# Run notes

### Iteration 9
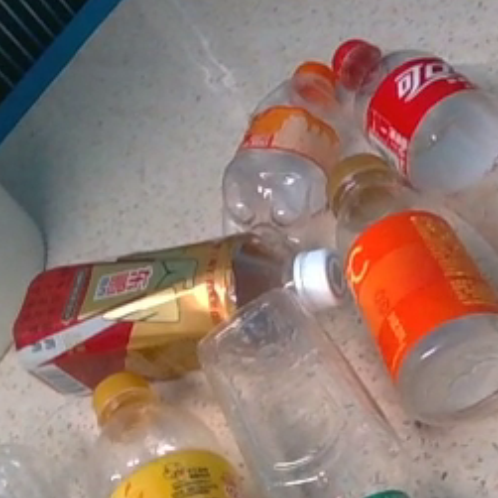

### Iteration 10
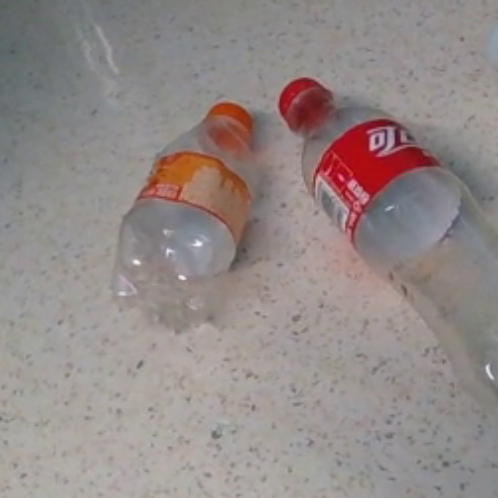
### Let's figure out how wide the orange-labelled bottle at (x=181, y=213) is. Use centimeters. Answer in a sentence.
From the image, the width of the orange-labelled bottle at (x=181, y=213) is estimated at 5.9 cm.

